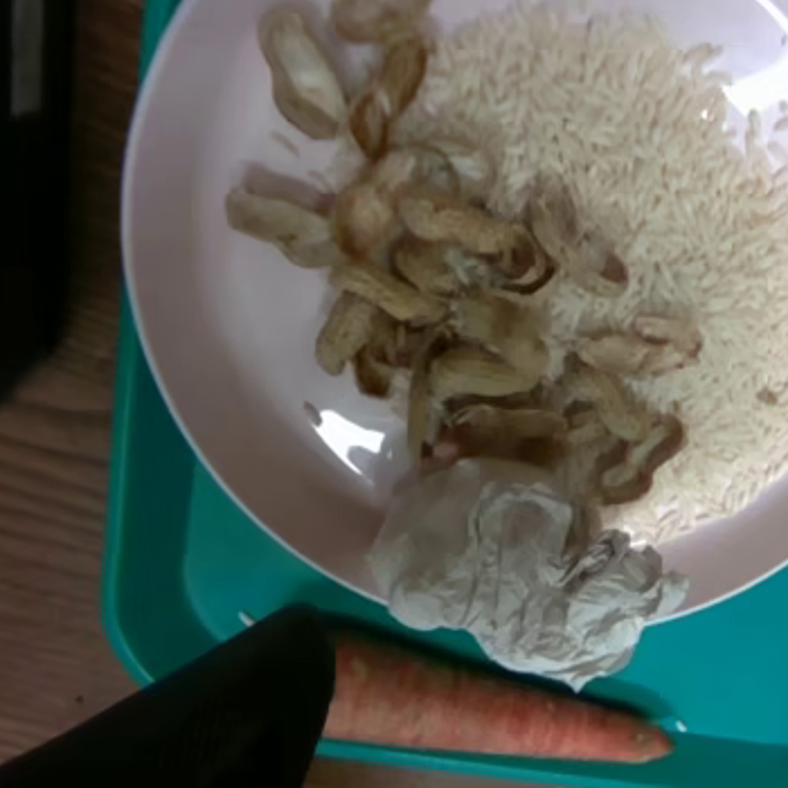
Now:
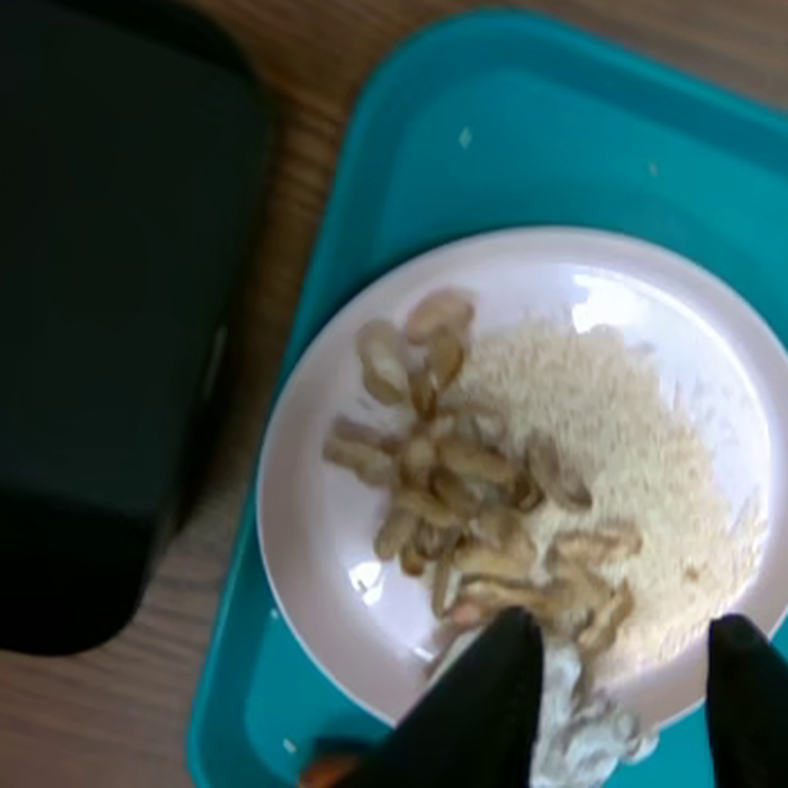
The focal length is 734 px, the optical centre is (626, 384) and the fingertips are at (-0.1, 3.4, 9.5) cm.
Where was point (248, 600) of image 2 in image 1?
[154, 434]
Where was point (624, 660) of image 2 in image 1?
[676, 514]
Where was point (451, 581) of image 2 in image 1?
[431, 403]
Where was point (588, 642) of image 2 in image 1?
[614, 486]
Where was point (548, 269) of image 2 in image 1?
out of view
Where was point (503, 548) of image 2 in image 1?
[500, 351]
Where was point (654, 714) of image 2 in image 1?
[715, 581]
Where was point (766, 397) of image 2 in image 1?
out of view
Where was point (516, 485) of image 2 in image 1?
[514, 254]
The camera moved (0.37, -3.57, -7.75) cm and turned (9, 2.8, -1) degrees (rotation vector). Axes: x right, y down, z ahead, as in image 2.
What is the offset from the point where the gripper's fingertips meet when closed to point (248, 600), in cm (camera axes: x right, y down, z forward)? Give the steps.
Match in image 1: (154, 434)
Lens distortion: small
Corrected for the turn = (154, 434) rotated by (-9, -2.8, 1) degrees = (88, 547)
Parallax in x = 88 - 248 = -160 px
Pixels from centre = 88 - 626 = -538 px
Depth = (focal length · move right - pixels from centre · move ahead) / parallax = (734 · 0.37 - (-538) · (-7.75)) / (-160) = (271.58 - 4169.5) / (-160) = -3897.92 / (-160) = 24.4 cm
Right of the camera = (x - centre x) · depth / focal length = (248 - 626) · 24.4 / 734 = -12.6 cm
Down from the camera = (y - centre y) · depth / focal length = (600 - 384) · 24.4 / 734 = 7.2 cm
Offset = (right, down, depth) - fingertips = (-12.6, 7.2, 24.4) - (-0.1, 3.4, 9.5) = (-12.5, 3.8, 14.9) cm
Is that point where the fingertips would close? no
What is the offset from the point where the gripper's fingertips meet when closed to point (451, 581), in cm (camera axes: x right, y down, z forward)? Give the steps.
Match in image 1: (431, 403)
Lens distortion: small
Corrected for the turn = (431, 403) rotated by (-9, -2.8, 1) degrees = (387, 517)
Parallax in x = 387 - 451 = -64 px
Pixels from centre = 387 - 626 = -239 px
Depth = (focal length · move right - pixels from centre · move ahead) / parallax = (734 · 0.37 - (-239) · (-7.75)) / (-64) = (271.58 - 1852.25) / (-64) = -1580.67 / (-64) = 24.7 cm
Right of the camera = (x - centre x) · depth / focal length = (451 - 626) · 24.7 / 734 = -5.9 cm
Down from the camera = (y - centre y) · depth / focal length = (581 - 384) · 24.7 / 734 = 6.6 cm
Offset = (right, down, depth) - fingertips = (-5.9, 6.6, 24.7) - (-0.1, 3.4, 9.5) = (-5.8, 3.2, 15.2) cm
Is that point where the fingertips would close? no
